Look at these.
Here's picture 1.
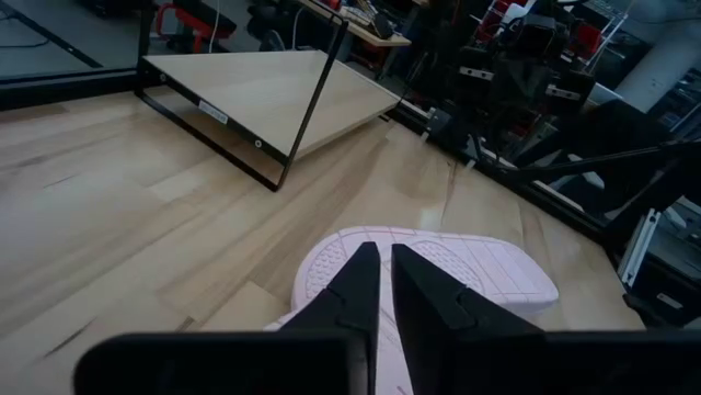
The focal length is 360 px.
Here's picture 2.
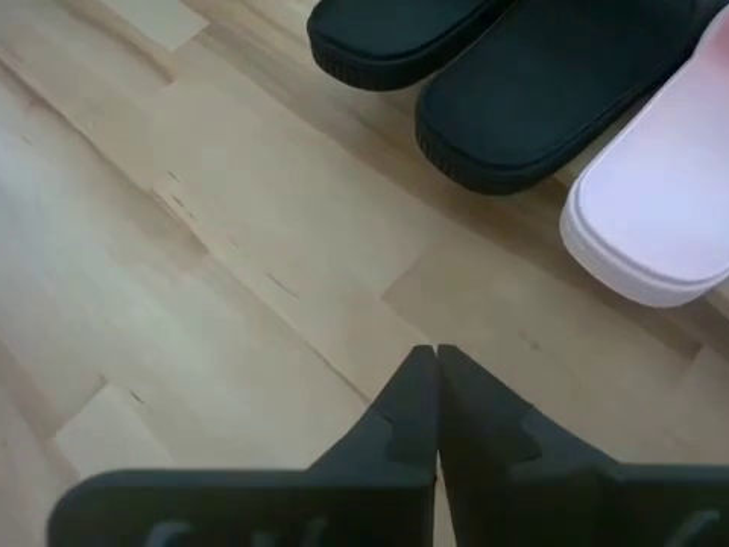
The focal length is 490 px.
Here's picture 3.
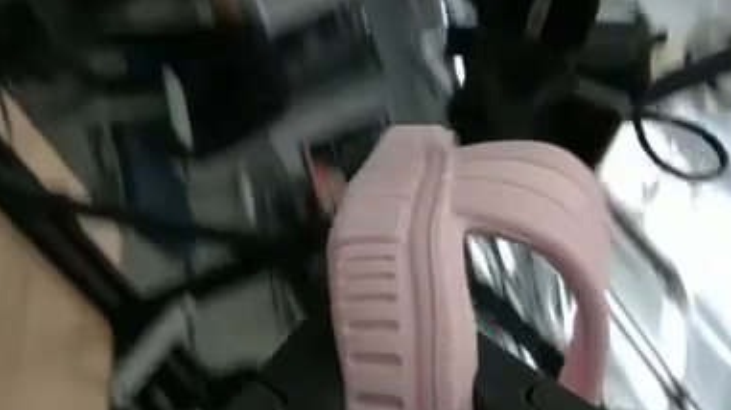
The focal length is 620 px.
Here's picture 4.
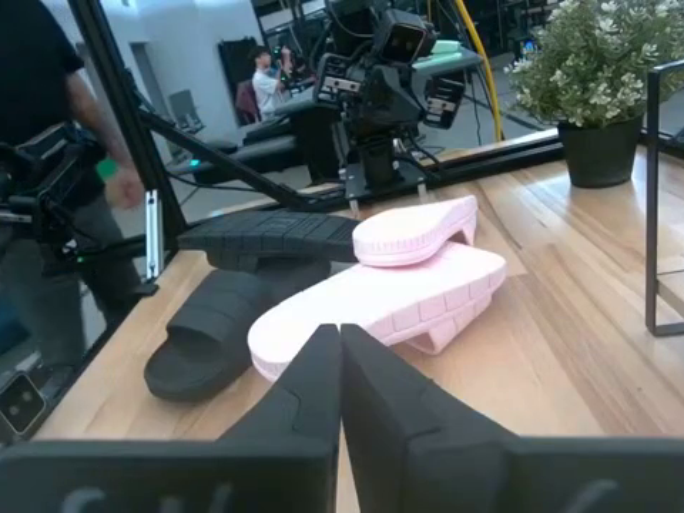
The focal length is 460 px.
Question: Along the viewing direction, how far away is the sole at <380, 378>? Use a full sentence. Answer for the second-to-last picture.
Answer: The sole at <380, 378> lies at roughly 3.1 in from the camera.

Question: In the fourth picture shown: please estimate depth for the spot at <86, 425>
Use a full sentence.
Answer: The spot at <86, 425> appears at a camera distance of 15.3 in.

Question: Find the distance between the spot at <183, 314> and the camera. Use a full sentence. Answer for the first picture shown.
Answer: Along the camera's viewing axis, the spot at <183, 314> is 9.0 in out.

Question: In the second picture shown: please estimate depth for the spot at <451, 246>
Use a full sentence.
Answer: Judging by eye, the spot at <451, 246> is 11.6 in from the camera.

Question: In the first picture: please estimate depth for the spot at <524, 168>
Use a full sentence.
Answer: The spot at <524, 168> has a depth from the camera of 27.6 in.

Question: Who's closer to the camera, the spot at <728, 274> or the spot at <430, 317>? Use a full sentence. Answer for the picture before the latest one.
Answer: For the spot at <728, 274> versus the spot at <430, 317>, closer to the camera is the spot at <430, 317>.

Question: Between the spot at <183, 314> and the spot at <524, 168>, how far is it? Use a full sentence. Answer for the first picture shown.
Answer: The segment joining the spot at <524, 168> and the spot at <183, 314> has a length of 26.3 in.

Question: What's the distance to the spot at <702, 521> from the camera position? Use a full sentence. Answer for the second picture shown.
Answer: Looking through the camera, the spot at <702, 521> is about 1.3 in away.

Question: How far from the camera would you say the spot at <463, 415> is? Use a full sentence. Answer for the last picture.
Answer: Seen from the camera, the spot at <463, 415> lies at a depth of 2.6 in.

